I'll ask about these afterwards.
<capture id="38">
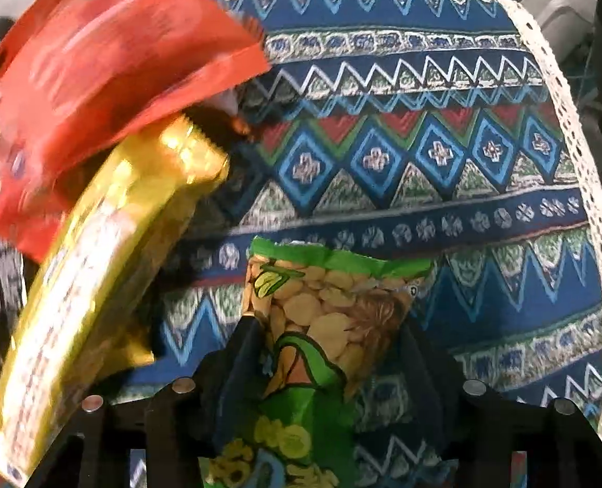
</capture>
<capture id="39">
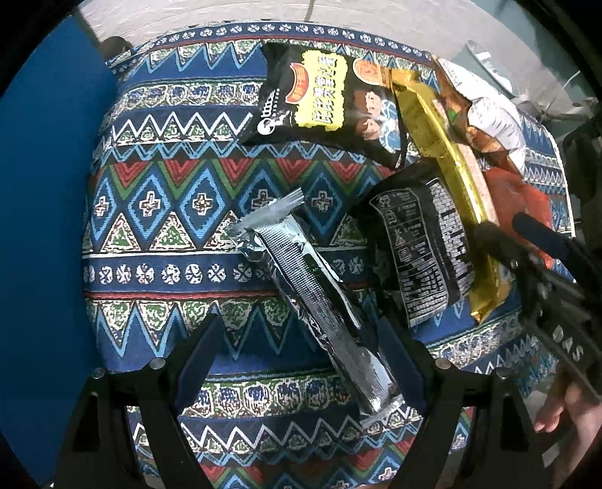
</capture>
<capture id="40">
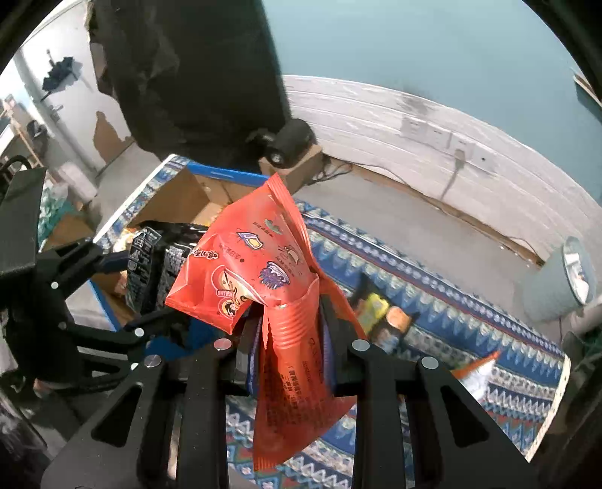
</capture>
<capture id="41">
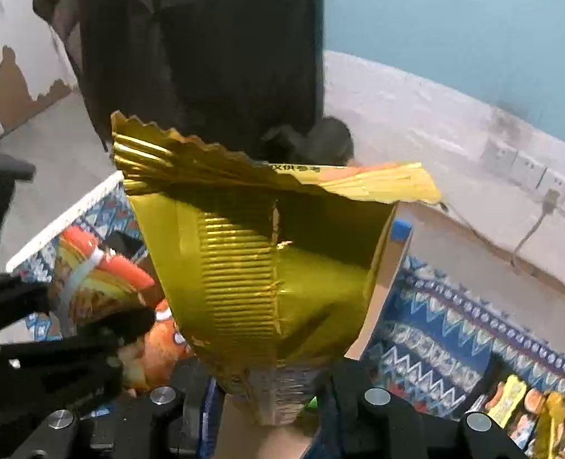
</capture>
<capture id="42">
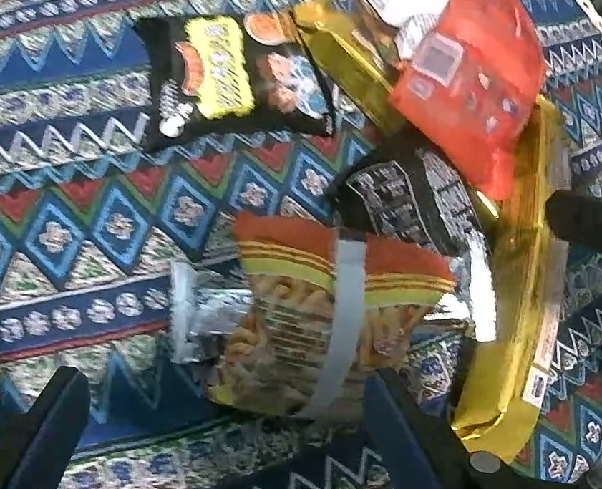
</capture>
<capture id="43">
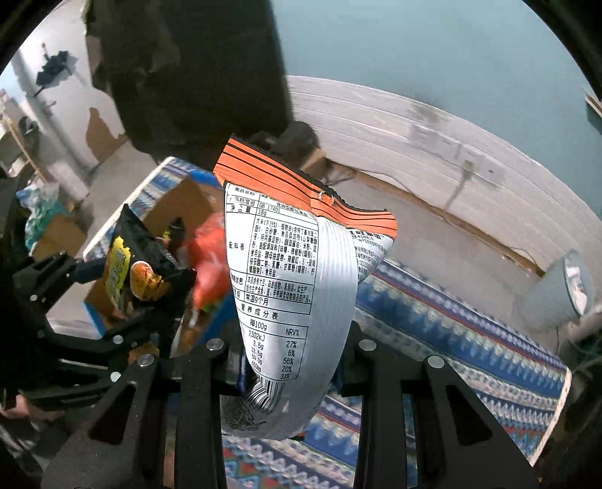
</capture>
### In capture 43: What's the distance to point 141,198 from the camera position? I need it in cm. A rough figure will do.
53 centimetres

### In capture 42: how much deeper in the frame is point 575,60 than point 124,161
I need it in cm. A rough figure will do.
12 centimetres

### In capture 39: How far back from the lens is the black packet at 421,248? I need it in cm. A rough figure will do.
12 centimetres

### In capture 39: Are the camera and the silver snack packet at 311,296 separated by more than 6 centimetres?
Yes

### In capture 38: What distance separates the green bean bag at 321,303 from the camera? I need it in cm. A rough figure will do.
10 centimetres

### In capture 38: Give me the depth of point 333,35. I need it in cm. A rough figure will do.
17 centimetres

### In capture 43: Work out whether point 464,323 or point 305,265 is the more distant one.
Point 464,323

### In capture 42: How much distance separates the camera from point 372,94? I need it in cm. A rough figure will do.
26 centimetres

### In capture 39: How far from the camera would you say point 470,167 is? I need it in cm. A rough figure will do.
13 centimetres

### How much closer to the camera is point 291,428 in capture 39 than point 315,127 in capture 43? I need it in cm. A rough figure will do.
75 centimetres

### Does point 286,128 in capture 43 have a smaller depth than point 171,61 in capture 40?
No

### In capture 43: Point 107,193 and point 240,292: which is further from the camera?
Point 107,193

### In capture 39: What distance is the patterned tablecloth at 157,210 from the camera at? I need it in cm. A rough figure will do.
11 centimetres

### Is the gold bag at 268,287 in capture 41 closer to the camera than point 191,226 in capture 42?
Yes

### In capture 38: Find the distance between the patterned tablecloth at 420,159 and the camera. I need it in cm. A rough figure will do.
16 centimetres

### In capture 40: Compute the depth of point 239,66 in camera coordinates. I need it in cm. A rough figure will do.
62 centimetres

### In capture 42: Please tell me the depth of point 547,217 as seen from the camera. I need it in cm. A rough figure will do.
15 centimetres

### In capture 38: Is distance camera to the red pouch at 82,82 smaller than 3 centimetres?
No

